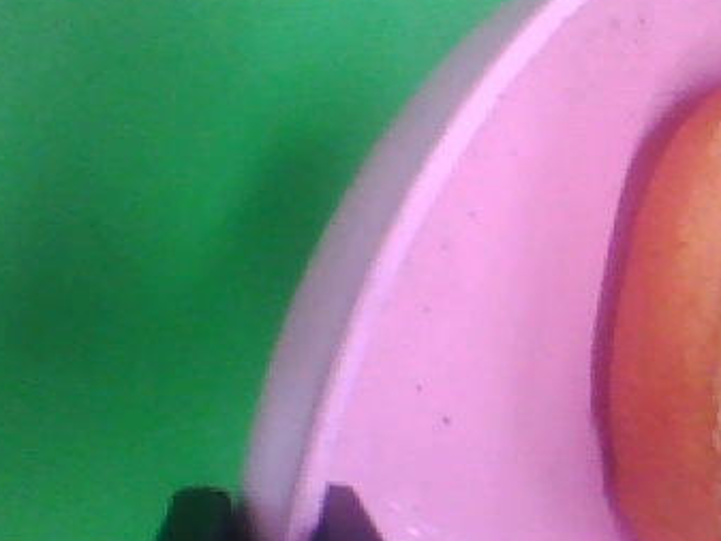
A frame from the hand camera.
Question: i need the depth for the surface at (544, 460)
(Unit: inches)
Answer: 6.6

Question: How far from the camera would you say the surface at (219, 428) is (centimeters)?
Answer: 23.8

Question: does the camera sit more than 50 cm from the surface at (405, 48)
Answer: no

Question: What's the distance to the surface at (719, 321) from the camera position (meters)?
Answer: 0.160

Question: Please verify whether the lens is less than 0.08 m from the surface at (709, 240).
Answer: no

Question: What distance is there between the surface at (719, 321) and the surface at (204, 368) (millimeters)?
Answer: 116

